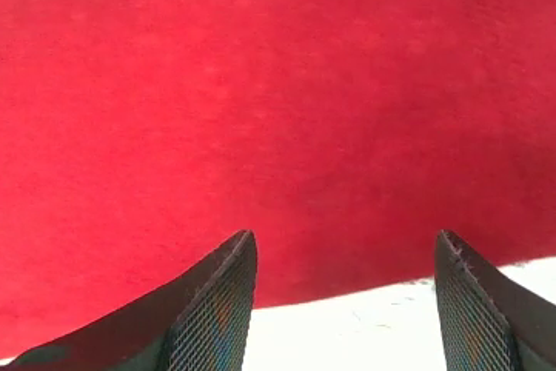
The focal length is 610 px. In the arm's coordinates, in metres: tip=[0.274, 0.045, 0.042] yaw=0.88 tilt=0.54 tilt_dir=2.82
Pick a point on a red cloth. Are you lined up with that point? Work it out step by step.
Red cloth: at (165, 22)
Spot straight below the gripper: (368, 193)
Offset right in the picture ≈ -0.059 m
Offset up in the picture ≈ 0.048 m
Picture right, in the arm's axes = (cos(yaw), sin(yaw)) = (cos(0.88), sin(0.88)) = (0.637, 0.771)
Picture up, in the arm's axes = (-sin(yaw), cos(yaw)) = (-0.771, 0.637)
Move = offset right × picture right + offset up × picture up = -0.059 × (0.637, 0.771) + 0.048 × (-0.771, 0.637) = (-0.075, -0.015) m
Goal = tip + move = (0.274, 0.045) + (-0.075, -0.015) = (0.199, 0.030) m
Distance to move = √((-0.075)² + (-0.015)²) = 0.076 m
Lined up (within 0.02 m)? 0.076 ≥ 0.02, so no
